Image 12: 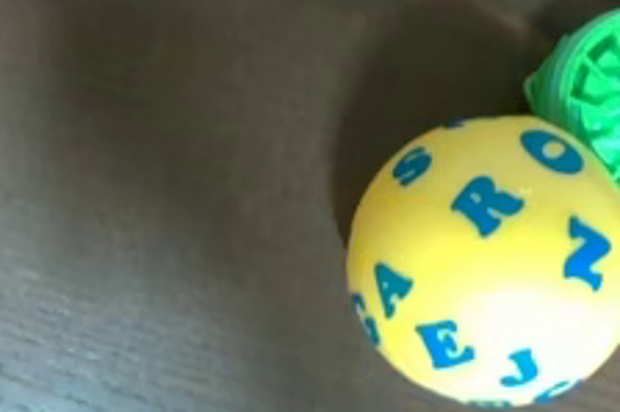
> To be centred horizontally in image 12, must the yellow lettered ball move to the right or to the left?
Left
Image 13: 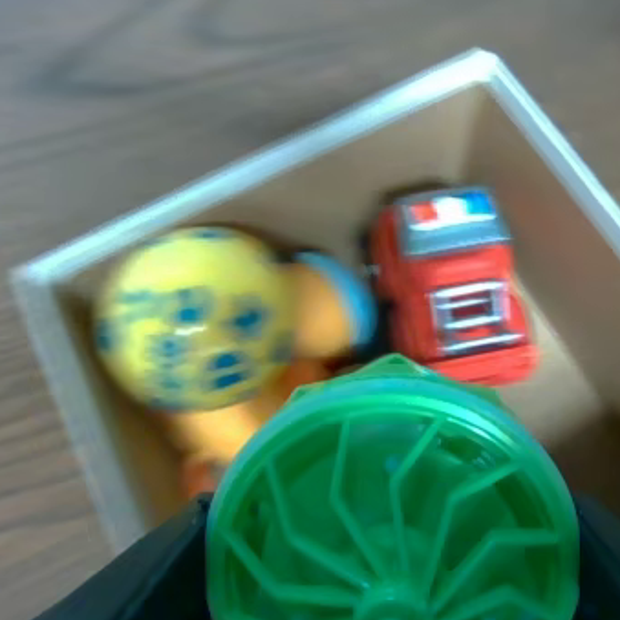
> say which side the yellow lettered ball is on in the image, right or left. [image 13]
Left
